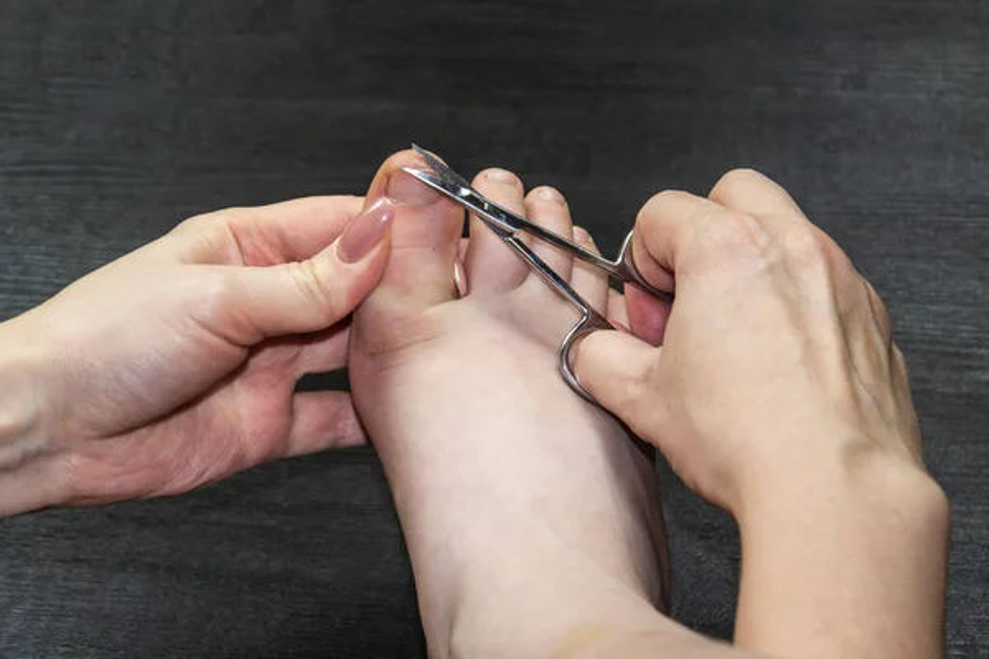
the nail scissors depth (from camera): 49.3 cm
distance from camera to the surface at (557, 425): 47.7 cm
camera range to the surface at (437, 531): 46.5 cm
